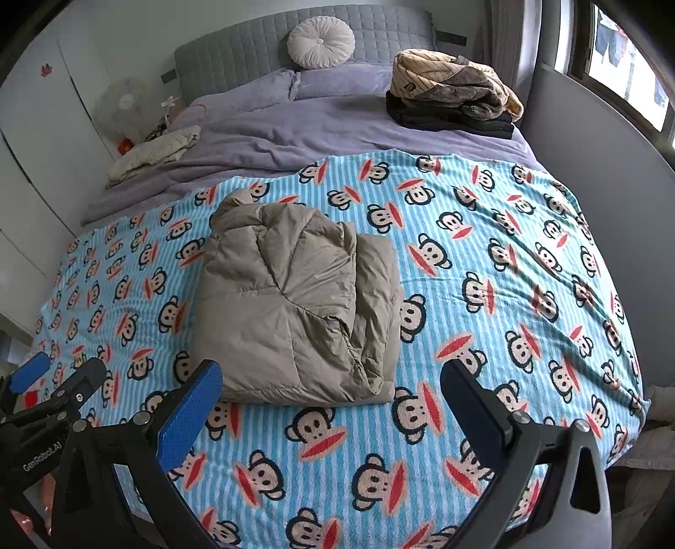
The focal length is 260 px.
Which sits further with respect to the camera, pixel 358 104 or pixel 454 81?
pixel 358 104

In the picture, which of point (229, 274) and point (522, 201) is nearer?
point (229, 274)

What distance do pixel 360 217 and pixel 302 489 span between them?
0.49m

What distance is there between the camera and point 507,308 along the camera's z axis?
385 millimetres

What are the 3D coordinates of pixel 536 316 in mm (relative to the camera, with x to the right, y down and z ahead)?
(377, 52, 364)

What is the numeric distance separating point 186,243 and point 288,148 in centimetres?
40.4

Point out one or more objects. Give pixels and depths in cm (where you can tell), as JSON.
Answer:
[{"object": "grey wall panel", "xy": [591, 148]}, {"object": "khaki padded jacket", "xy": [295, 308], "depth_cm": 31.2}, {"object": "blue monkey-print blanket", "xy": [506, 270], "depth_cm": 41.9}]

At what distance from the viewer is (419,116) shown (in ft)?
2.21

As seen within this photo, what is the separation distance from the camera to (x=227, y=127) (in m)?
0.86

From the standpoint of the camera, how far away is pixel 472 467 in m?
0.26

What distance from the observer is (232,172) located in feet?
2.28

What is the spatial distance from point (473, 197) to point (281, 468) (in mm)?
660

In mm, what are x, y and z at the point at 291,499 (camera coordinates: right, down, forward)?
(-53, 284, 259)

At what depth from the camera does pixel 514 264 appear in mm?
419

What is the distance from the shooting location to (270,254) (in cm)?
34.4

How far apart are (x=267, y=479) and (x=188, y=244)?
530 millimetres

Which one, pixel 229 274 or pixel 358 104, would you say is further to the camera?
pixel 358 104

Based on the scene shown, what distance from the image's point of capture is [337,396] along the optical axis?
26.7cm
